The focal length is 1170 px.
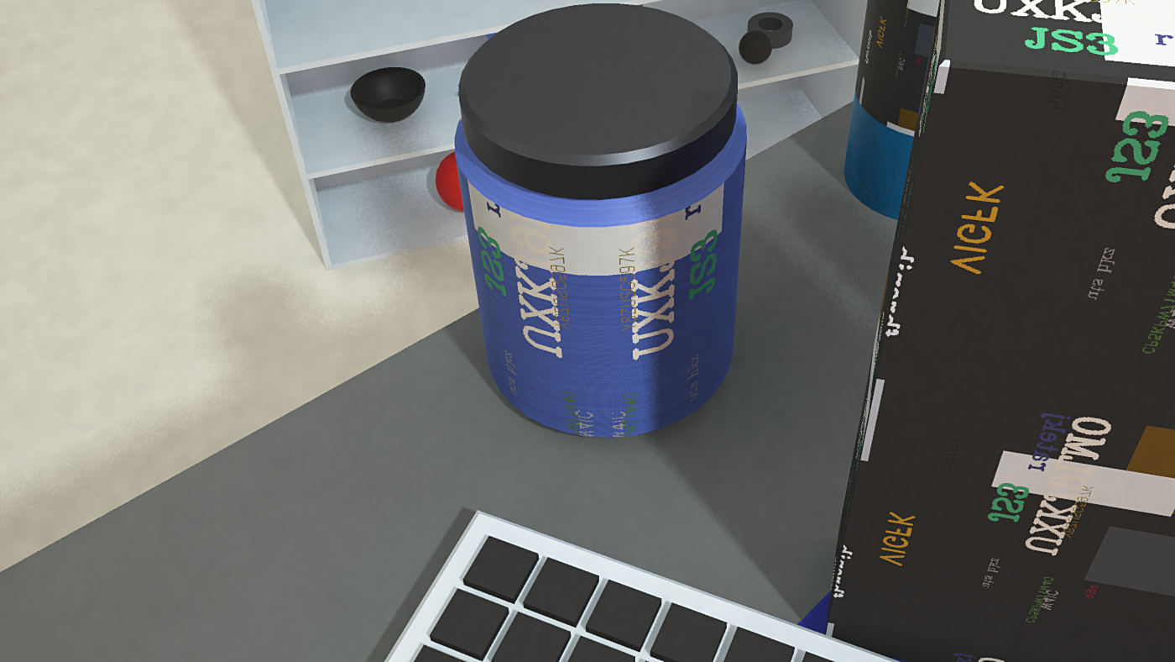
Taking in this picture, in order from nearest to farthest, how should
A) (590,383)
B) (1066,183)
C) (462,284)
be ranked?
(1066,183)
(590,383)
(462,284)

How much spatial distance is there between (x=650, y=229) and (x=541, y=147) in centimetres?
3.7

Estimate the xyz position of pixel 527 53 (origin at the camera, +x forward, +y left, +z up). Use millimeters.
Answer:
(338, 17, 80)

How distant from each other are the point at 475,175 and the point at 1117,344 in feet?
0.574

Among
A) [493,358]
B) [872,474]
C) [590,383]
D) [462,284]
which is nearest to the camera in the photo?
[872,474]

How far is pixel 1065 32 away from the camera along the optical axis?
0.646 feet

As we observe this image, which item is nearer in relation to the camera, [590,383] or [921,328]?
[921,328]

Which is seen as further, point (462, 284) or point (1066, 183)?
point (462, 284)

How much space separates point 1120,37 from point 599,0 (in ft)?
3.970

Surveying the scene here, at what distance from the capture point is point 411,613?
34.3 centimetres

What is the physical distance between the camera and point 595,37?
34.2 centimetres

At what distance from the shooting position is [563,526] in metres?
0.362

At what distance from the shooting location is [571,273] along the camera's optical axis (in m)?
0.327

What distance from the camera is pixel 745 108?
66.59 inches

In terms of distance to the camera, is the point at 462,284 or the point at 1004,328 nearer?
the point at 1004,328

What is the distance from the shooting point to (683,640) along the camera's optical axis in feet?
1.031

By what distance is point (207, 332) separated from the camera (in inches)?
56.45

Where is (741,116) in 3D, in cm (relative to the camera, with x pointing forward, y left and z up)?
(34.4, -4.5, 6.3)

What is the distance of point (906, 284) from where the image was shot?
0.228 meters

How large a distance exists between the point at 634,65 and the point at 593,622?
15.5 cm

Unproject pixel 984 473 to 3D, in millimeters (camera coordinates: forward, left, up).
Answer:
(262, -89, -32)

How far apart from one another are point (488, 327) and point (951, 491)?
0.162 meters

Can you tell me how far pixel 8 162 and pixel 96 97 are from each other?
0.176 metres
